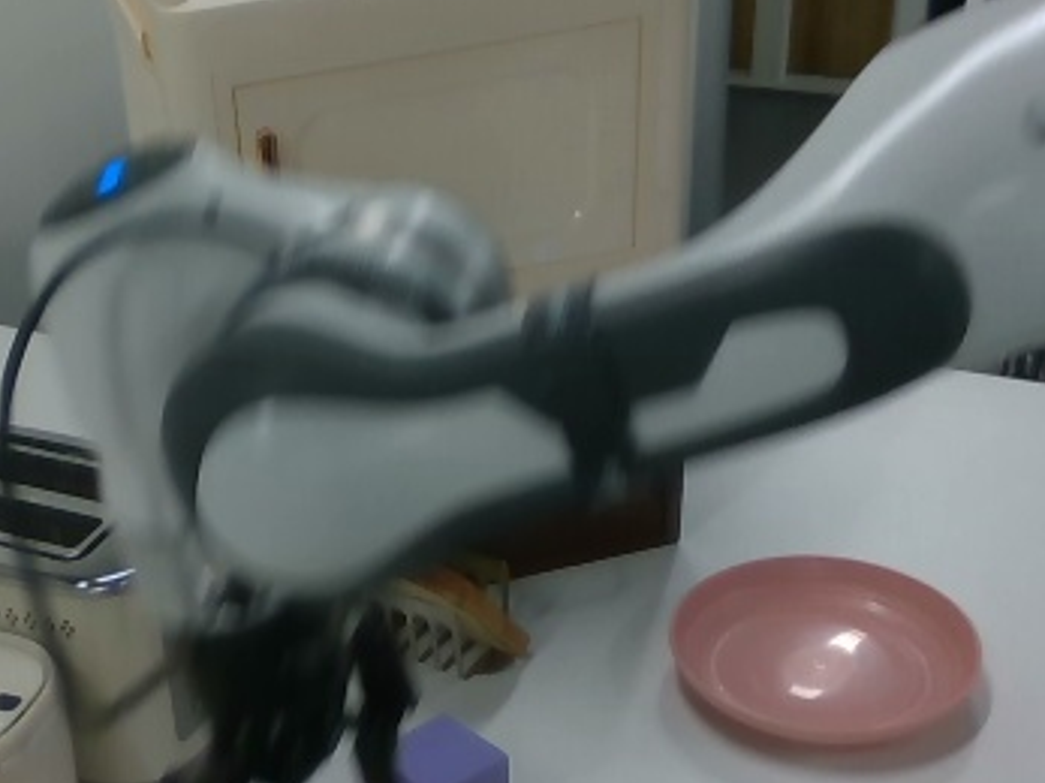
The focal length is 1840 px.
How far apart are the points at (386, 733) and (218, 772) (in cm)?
10.8
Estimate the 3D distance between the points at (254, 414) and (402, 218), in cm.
12.5
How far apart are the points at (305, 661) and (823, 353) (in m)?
0.286
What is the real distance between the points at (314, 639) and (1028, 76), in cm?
35.5
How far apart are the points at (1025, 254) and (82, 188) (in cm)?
33.4
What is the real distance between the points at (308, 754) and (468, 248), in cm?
25.4
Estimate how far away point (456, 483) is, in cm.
58.9
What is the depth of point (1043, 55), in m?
0.547
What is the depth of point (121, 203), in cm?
66.7
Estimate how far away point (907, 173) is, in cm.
54.7
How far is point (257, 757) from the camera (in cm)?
79.1
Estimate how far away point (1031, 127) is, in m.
0.542
